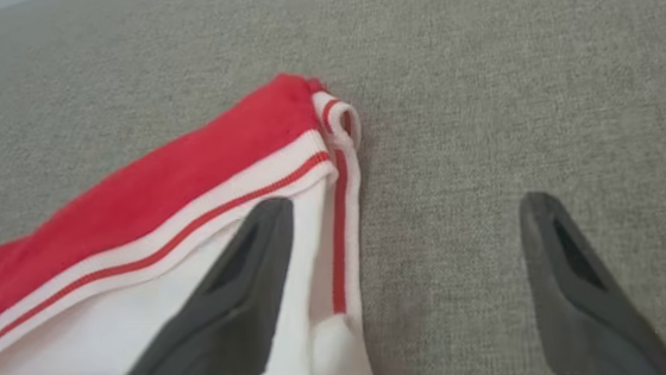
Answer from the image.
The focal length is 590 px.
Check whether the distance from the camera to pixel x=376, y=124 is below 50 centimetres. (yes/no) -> yes
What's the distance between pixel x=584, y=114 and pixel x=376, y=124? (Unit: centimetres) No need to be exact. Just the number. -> 7
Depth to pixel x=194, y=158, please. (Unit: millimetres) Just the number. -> 191
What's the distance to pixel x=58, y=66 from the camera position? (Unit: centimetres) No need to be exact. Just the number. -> 31
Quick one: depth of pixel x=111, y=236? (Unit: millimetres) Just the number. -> 184
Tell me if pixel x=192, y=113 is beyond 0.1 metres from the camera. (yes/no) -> yes
